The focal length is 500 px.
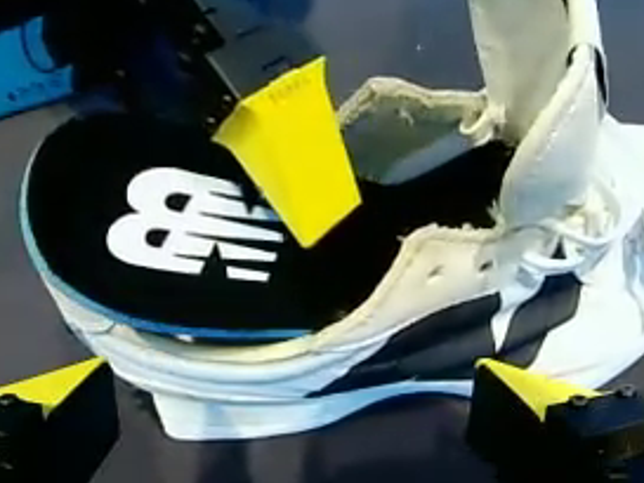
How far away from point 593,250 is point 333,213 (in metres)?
0.09

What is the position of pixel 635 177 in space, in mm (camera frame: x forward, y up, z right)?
(152, 19, 112)

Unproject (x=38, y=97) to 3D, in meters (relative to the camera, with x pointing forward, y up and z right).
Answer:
(0.333, 0.107, -0.221)

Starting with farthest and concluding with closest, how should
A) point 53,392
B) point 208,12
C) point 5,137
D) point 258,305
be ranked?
point 5,137 > point 258,305 > point 208,12 > point 53,392

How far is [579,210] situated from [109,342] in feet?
0.49

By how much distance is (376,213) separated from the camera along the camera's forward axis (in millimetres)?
143

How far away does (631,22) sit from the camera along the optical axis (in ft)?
1.00

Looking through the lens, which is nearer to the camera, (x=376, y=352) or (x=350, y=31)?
(x=376, y=352)

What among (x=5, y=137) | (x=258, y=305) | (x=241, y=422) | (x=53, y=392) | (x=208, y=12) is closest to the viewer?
(x=53, y=392)

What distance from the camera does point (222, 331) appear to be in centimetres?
12.3

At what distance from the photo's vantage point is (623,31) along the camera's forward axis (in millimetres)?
302

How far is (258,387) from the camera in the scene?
0.15 m

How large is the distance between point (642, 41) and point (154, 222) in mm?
360

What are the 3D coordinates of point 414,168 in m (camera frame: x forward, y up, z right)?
(0.145, 0.021, 0.027)

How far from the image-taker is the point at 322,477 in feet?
0.63

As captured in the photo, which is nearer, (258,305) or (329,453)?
(258,305)

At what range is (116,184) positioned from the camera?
124 millimetres

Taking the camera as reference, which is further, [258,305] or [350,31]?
[350,31]

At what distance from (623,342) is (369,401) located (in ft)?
0.34

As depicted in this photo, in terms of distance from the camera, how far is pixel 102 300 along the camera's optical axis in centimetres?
11.2

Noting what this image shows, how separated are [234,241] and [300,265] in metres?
0.02

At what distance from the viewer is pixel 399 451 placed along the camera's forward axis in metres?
0.20

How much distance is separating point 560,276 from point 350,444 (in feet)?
0.36
